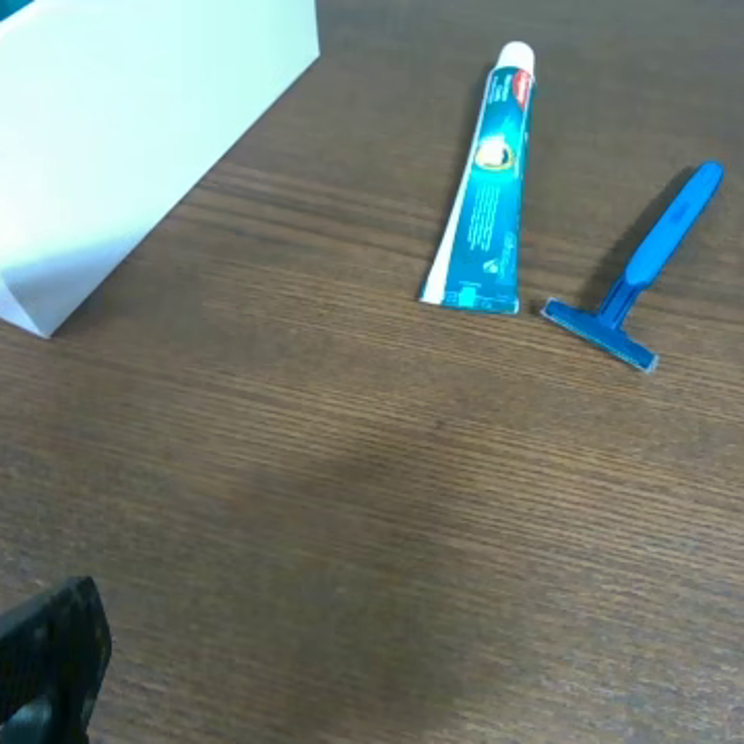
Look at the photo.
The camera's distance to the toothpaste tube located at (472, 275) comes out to 24.2 cm.
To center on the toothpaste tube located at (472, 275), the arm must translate right.
